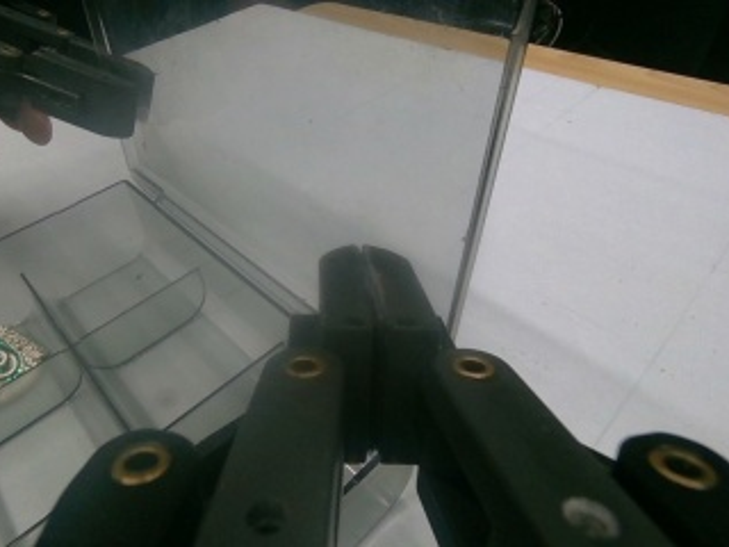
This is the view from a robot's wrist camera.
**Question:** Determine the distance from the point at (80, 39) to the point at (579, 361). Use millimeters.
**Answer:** 247 mm

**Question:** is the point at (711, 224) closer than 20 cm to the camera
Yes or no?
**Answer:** no

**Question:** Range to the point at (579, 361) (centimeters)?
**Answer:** 20.2 cm

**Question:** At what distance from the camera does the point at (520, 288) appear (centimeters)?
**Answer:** 23.2 cm

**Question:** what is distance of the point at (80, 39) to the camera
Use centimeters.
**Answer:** 20.3 cm

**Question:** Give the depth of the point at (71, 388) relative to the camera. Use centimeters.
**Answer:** 19.3 cm

